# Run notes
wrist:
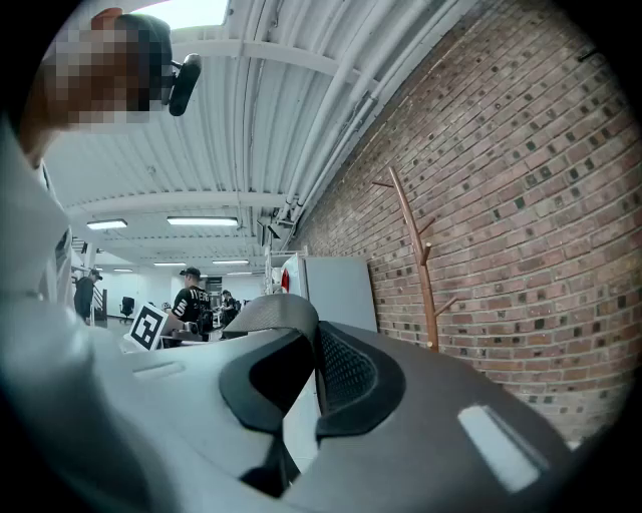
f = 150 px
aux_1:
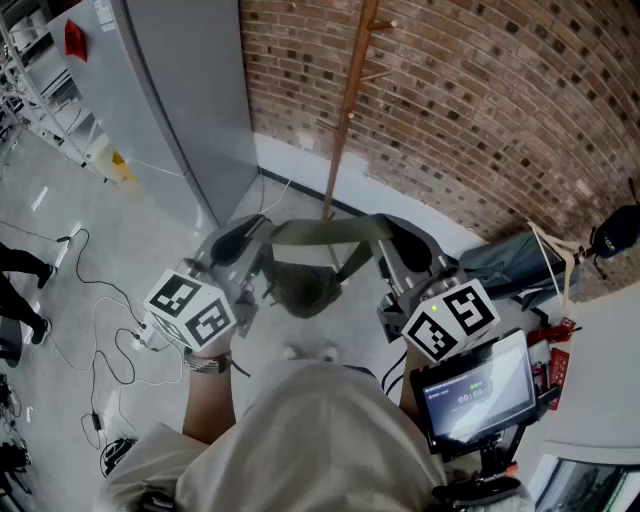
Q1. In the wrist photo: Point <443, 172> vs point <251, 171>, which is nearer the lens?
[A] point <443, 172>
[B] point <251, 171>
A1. A

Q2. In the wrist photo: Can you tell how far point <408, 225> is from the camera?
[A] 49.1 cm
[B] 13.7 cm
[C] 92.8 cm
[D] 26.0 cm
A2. A

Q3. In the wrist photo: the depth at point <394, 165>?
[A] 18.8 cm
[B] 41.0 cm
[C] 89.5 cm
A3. C

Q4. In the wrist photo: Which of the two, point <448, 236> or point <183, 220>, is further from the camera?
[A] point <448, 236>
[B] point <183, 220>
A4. B

